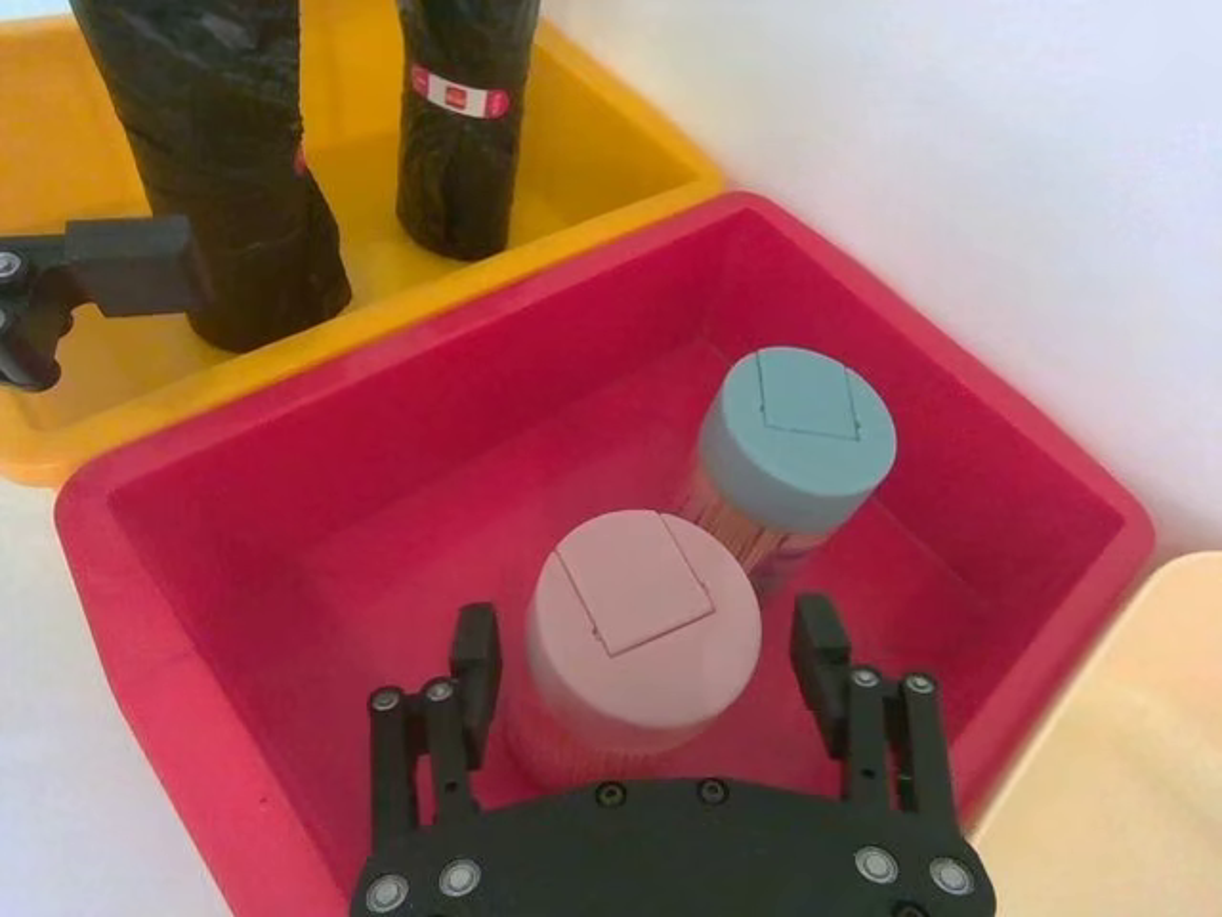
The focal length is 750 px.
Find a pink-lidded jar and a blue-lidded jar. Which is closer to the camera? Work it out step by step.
Pink-lidded jar: pixel (642, 629), depth: about 15.1 cm
Blue-lidded jar: pixel (795, 434), depth: about 18.8 cm
Depths: 15.1 < 18.8
Closer to the camera: pink-lidded jar
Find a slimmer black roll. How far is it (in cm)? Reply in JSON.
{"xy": [468, 46], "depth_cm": 23.5}
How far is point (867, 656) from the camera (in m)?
0.245
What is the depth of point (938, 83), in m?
0.225
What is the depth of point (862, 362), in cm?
25.7
